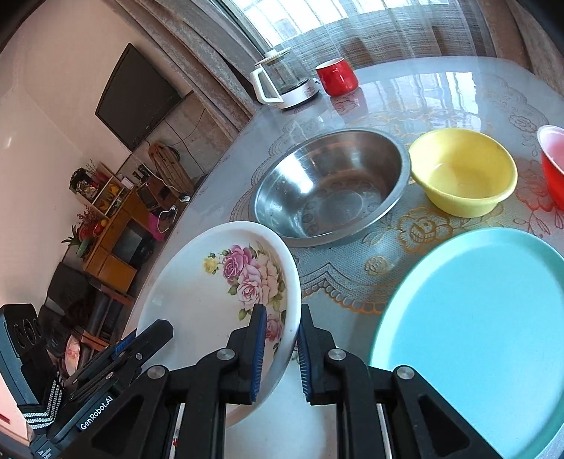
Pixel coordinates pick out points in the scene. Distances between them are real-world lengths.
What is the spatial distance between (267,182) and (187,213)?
299 mm

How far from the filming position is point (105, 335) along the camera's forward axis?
1.931 meters

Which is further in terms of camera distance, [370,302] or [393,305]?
[370,302]

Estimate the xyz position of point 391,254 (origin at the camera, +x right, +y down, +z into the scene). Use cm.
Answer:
(9.8, 2.1, 18.6)

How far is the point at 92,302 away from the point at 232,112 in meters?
2.523

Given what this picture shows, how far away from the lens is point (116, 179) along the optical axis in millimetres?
2308

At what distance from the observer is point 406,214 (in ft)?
0.661

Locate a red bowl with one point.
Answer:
[560, 169]

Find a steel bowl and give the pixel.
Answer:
[329,187]

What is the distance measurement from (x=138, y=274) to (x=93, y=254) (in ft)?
2.167

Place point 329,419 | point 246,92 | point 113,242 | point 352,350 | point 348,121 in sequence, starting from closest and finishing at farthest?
point 329,419
point 352,350
point 348,121
point 246,92
point 113,242

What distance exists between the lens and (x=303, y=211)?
0.281 meters

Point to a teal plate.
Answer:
[488,343]

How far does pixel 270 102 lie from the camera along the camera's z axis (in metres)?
0.546

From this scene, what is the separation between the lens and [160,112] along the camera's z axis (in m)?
1.310

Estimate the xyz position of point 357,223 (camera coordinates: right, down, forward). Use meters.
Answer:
(0.055, -0.005, 0.161)

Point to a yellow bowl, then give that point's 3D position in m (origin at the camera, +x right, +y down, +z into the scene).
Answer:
(464, 173), at (0.198, -0.067, 0.183)

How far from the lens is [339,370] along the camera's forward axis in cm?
6.5

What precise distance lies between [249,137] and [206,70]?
2.378 feet

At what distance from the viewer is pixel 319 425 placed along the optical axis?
115 mm

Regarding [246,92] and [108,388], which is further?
[246,92]
